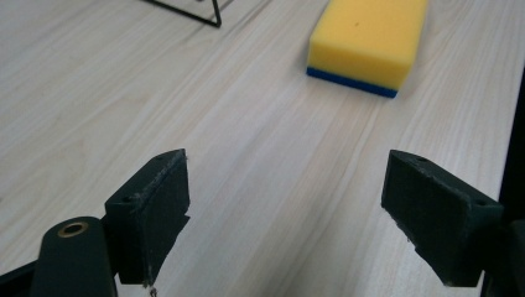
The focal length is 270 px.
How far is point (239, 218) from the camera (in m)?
0.16
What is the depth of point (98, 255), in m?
0.06
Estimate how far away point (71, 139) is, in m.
0.19
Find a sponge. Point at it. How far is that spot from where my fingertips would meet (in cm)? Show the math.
Where the fingertips would meet: at (285, 166), depth ~ 11.4 cm
Sponge: at (368, 37), depth ~ 18.1 cm
Forward = object depth - fingertip depth = 18.1 - 11.4 = 6.7 cm
Right of the fingertips ~ 6.2 cm
Down from the fingertips ~ -8.3 cm
Total distance = sqrt(forward**2 + right**2 + down**2) = sqrt(6.7**2 + 6.2**2 + (-8.3)**2) = 12.3 cm
